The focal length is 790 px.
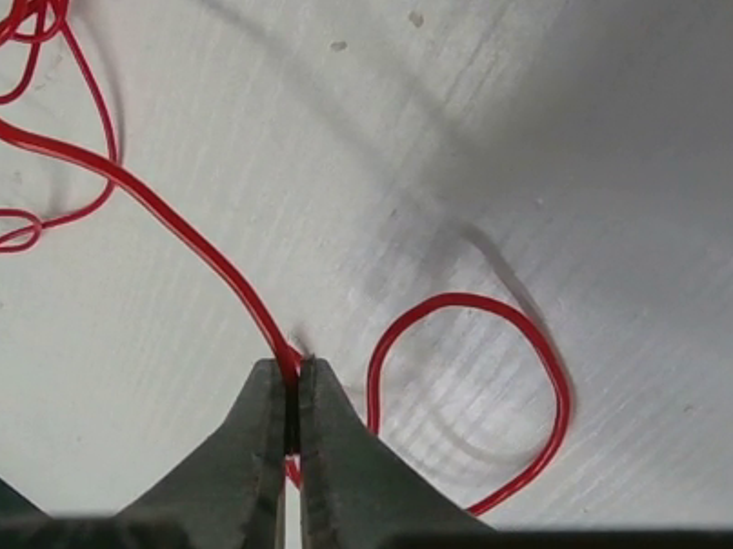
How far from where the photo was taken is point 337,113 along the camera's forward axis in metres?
0.164

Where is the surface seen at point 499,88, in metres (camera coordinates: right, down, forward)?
(0.024, -0.034, 0.147)

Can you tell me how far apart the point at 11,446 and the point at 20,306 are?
89 millimetres

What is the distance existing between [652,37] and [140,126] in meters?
0.116

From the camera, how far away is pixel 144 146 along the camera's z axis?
0.191 m

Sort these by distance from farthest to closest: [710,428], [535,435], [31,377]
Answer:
[31,377]
[535,435]
[710,428]

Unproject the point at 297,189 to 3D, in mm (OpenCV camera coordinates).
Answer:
(-16, -19, 178)

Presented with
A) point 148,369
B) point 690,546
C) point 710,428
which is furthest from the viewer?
point 148,369

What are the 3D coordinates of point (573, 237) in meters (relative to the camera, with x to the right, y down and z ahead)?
(0.040, -0.007, 0.157)

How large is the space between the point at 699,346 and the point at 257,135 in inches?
3.99

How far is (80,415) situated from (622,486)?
0.182 m

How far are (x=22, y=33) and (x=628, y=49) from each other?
13.8cm

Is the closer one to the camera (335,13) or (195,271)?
(335,13)

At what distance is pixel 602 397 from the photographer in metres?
0.174

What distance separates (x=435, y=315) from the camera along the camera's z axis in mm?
181

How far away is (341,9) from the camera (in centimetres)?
15.1

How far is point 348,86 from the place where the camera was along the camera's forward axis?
159mm

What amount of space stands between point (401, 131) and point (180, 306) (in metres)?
0.091

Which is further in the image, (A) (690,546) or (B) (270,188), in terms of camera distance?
(B) (270,188)

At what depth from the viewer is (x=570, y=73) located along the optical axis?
0.140 m

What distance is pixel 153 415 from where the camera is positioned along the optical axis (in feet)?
0.827

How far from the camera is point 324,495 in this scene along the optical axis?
0.083 meters
